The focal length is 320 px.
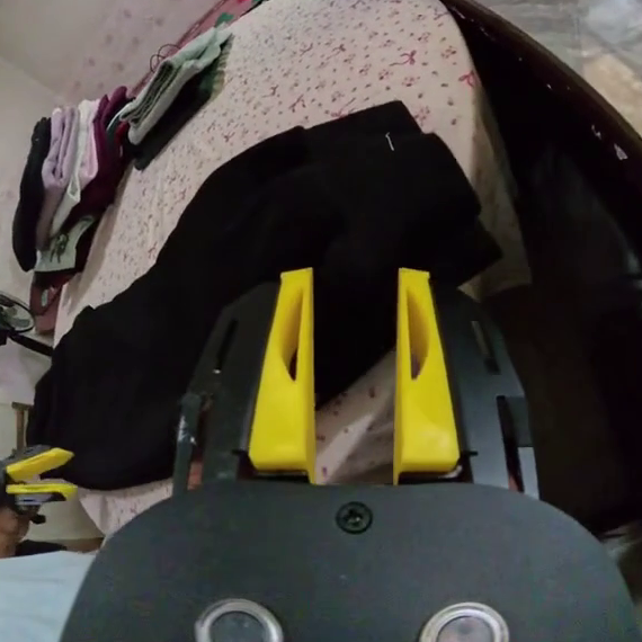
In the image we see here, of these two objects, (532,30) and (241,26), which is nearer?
(532,30)

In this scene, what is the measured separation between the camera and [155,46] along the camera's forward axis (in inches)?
72.78

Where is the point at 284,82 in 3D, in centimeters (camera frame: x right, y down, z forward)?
(-6.5, -36.1, 39.5)

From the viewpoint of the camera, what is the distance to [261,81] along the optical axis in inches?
17.39

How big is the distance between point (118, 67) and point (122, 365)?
316.2cm

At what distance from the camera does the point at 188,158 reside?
514mm

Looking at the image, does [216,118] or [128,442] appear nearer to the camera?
[128,442]

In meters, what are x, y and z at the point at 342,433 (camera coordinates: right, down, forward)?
(0.015, 0.084, 0.230)

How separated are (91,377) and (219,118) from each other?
20.48 inches

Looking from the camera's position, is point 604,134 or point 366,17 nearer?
point 604,134

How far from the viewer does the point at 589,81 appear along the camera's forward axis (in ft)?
0.43

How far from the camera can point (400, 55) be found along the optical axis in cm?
27.5

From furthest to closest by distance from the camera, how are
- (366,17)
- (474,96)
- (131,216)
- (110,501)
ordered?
(131,216) > (110,501) > (366,17) > (474,96)

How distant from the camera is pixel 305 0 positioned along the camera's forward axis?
1.558ft

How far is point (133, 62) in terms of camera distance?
6.310ft

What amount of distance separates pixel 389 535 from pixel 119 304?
51.5 cm

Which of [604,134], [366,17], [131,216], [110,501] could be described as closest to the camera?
[604,134]

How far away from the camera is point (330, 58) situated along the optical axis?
0.35 m

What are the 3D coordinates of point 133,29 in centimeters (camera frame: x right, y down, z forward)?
(-168.2, -232.8, 164.6)

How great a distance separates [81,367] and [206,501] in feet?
2.10

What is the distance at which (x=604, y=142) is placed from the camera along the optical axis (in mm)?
157

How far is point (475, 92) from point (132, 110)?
2.359 ft

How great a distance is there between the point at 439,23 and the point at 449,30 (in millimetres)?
31
